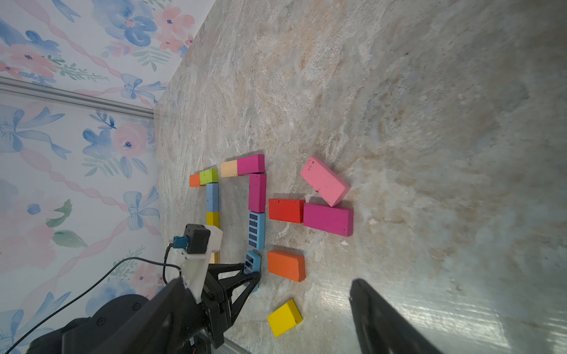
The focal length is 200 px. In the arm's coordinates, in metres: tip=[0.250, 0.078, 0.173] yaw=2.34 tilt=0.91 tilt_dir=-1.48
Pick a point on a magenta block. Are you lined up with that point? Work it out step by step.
Magenta block: pixel (333, 220)
Going straight down, the gripper lands at: (384, 235)
Gap right in the picture ≈ -0.050 m
Gap up in the picture ≈ 0.011 m
Picture right, in the arm's axes = (cos(yaw), sin(yaw)) = (cos(2.34), sin(2.34)) = (-0.696, 0.718)
Picture up, in the arm's axes = (-sin(yaw), cos(yaw)) = (-0.718, -0.696)
Move = gap right · picture right + gap up · picture up = -0.050 · (-0.696, 0.718) + 0.011 · (-0.718, -0.696) = (0.027, -0.044) m
New position = tip + move = (0.250, 0.078) + (0.027, -0.044) = (0.277, 0.034) m
Distance to move = √(0.027² + (-0.044)²) = 0.052 m
Lined up (within 0.02 m)? 0.052 ≥ 0.02, so no
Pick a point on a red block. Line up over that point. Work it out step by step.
Red block: pixel (286, 209)
Going straight down, the gripper lands at: (384, 235)
Gap right in the picture ≈ -0.124 m
Gap up in the picture ≈ 0.017 m
Picture right, in the arm's axes = (cos(yaw), sin(yaw)) = (cos(2.34), sin(2.34)) = (-0.696, 0.718)
Picture up, in the arm's axes = (-sin(yaw), cos(yaw)) = (-0.718, -0.696)
Move = gap right · picture right + gap up · picture up = -0.124 · (-0.696, 0.718) + 0.017 · (-0.718, -0.696) = (0.074, -0.101) m
New position = tip + move = (0.250, 0.078) + (0.074, -0.101) = (0.324, -0.023) m
Distance to move = √(0.074² + (-0.101)²) = 0.125 m
Lined up before moving (within 0.02 m)? 0.125 ≥ 0.02, so no
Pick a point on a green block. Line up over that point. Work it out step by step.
Green block: pixel (209, 176)
Going straight down, the gripper lands at: (384, 235)
Gap right in the picture ≈ -0.354 m
Gap up in the picture ≈ 0.071 m
Picture right, in the arm's axes = (cos(yaw), sin(yaw)) = (cos(2.34), sin(2.34)) = (-0.696, 0.718)
Picture up, in the arm's axes = (-sin(yaw), cos(yaw)) = (-0.718, -0.696)
Move = gap right · picture right + gap up · picture up = -0.354 · (-0.696, 0.718) + 0.071 · (-0.718, -0.696) = (0.195, -0.304) m
New position = tip + move = (0.250, 0.078) + (0.195, -0.304) = (0.445, -0.226) m
Distance to move = √(0.195² + (-0.304)²) = 0.361 m
Lined up before moving (within 0.02 m)? 0.361 ≥ 0.02, so no
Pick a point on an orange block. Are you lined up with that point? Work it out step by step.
Orange block: pixel (286, 264)
Going straight down, the gripper lands at: (384, 235)
Gap right in the picture ≈ -0.126 m
Gap up in the picture ≈ -0.058 m
Picture right, in the arm's axes = (cos(yaw), sin(yaw)) = (cos(2.34), sin(2.34)) = (-0.696, 0.718)
Picture up, in the arm's axes = (-sin(yaw), cos(yaw)) = (-0.718, -0.696)
Move = gap right · picture right + gap up · picture up = -0.126 · (-0.696, 0.718) + (-0.058) · (-0.718, -0.696) = (0.129, -0.050) m
New position = tip + move = (0.250, 0.078) + (0.129, -0.050) = (0.379, 0.028) m
Distance to move = √(0.129² + (-0.050)²) = 0.138 m
Lined up (within 0.02 m)? 0.138 ≥ 0.02, so no
